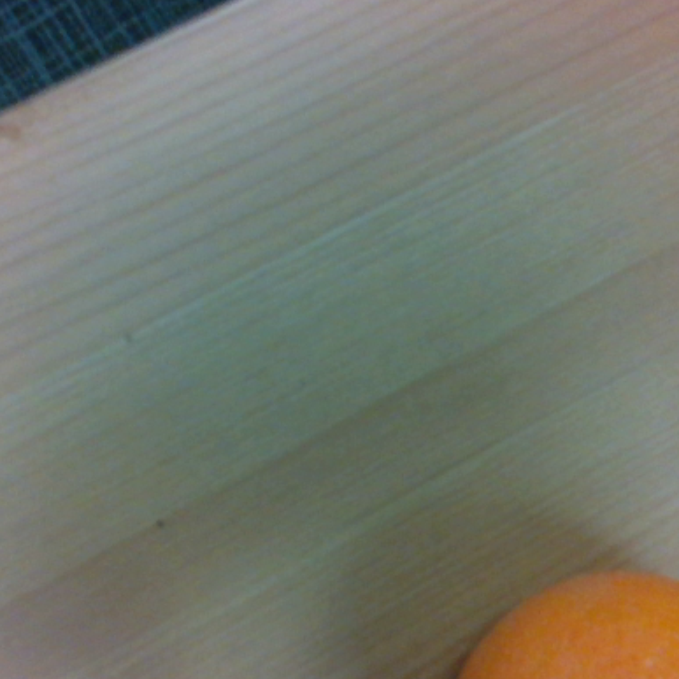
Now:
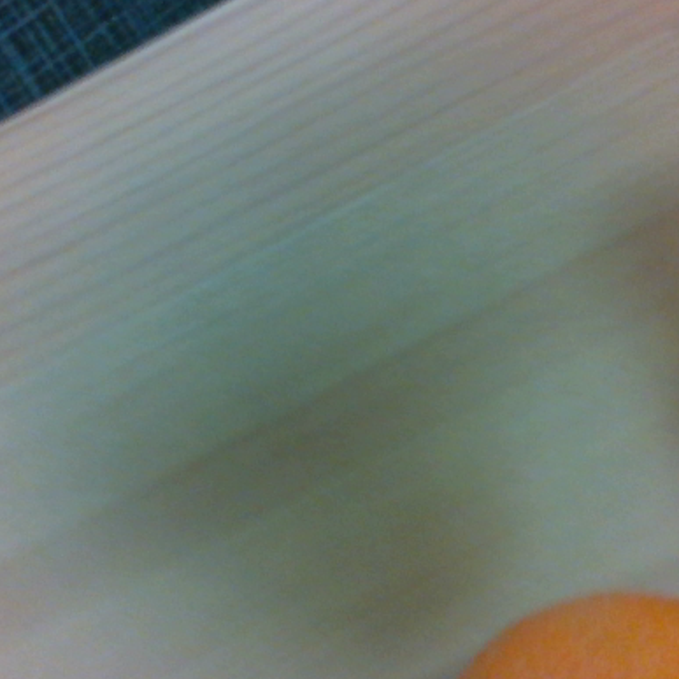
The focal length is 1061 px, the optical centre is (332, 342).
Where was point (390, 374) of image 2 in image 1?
[583, 308]
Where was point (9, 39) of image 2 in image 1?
[26, 35]
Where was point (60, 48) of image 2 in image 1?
[78, 46]
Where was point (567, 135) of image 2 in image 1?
out of view
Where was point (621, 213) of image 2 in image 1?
out of view
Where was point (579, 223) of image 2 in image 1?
out of view
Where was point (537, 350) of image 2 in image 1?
out of view
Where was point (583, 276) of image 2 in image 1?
out of view
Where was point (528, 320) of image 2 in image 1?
out of view
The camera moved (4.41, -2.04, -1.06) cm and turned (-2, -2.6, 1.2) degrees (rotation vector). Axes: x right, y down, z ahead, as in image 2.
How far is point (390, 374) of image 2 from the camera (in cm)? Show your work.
Match in image 1: (583, 308)
Lens distortion: small
Without the rotation = (583, 308) rotated by (2, 2.6, -1.2) degrees = (634, 264)
Shift in x = 634 − 390 = 244 px
Pixels from centre = 634 − 332 = 302 px
Depth = (focal length × move right − pixels from centre × move ahead) ÷ shift = (1061 × 4.41 − 302 × (-1.06)) ÷ 244 = (4679.01 − (-320.12)) ÷ 244 = 4999.13 ÷ 244 = 20.5 cm
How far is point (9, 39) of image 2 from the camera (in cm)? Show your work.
Match in image 1: (26, 35)
Lens distortion: small
Without the rotation = (26, 35) rotated by (2, 2.6, -1.2) degrees = (68, 4)
Shift in x = 68 − 9 = 59 px
Pixels from centre = 68 − 332 = -264 px
Depth = (focal length × move right − pixels from centre × move ahead) ÷ shift = (1061 × 4.41 − (-264) × (-1.06)) ÷ 59 = (4679.01 − 279.84) ÷ 59 = 4399.17 ÷ 59 = 74.6 cm
